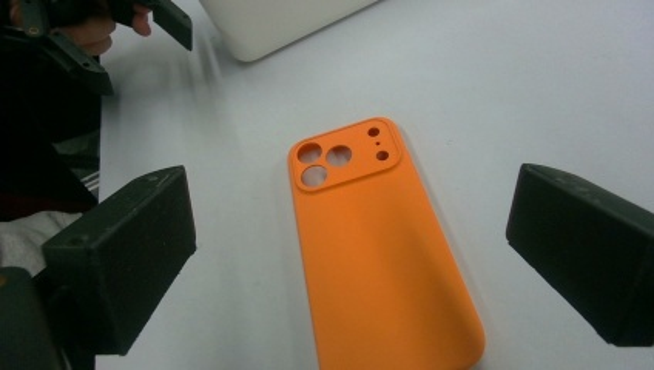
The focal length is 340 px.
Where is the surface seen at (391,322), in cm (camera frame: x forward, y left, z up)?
(15.2, -2.9, -6.3)

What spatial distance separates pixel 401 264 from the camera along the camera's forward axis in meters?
0.17

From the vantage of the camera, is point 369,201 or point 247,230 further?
point 247,230

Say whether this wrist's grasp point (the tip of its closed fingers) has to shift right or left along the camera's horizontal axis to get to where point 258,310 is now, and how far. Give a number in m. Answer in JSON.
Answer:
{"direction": "left", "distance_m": 0.046}

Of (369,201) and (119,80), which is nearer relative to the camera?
(369,201)

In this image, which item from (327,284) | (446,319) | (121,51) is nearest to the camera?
(446,319)

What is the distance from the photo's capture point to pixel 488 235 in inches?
6.86

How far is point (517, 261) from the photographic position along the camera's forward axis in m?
0.16

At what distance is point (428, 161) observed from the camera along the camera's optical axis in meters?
0.21

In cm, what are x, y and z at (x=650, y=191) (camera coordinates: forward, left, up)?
(16.7, -16.2, -0.4)

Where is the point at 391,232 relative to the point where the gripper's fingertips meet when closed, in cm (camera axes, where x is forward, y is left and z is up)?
(6.3, -2.5, -1.8)

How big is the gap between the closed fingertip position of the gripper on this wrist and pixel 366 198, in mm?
79

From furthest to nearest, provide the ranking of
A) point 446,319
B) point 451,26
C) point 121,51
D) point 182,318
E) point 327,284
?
point 121,51, point 451,26, point 182,318, point 327,284, point 446,319

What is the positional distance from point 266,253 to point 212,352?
0.06 meters

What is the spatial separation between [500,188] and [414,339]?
0.10m

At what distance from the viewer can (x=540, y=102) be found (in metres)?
0.21

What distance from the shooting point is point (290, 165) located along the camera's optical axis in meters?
0.22

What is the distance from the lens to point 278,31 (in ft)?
0.95

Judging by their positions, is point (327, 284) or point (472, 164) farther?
point (472, 164)

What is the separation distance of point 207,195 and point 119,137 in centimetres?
13.3

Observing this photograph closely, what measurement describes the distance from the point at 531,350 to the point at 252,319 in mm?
134

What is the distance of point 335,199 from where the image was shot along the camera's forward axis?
19.5 centimetres

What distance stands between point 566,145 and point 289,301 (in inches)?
7.09

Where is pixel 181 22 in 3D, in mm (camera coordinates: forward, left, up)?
(245, 107, 119)

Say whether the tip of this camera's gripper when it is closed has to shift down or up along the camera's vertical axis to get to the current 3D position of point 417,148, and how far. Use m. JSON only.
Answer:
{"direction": "up", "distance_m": 0.030}

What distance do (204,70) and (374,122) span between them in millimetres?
200

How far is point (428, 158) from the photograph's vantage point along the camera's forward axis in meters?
0.21
